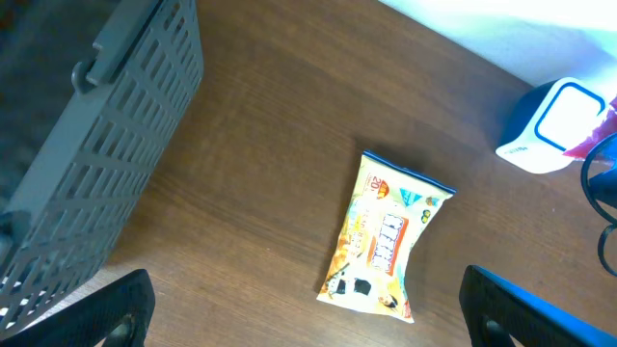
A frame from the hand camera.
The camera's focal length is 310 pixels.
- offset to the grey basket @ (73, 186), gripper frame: Left: 174 millimeters, down: 37 millimeters, forward: 131 millimeters
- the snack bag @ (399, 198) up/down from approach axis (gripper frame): Down: 148 millimeters
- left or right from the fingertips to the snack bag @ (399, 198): Right
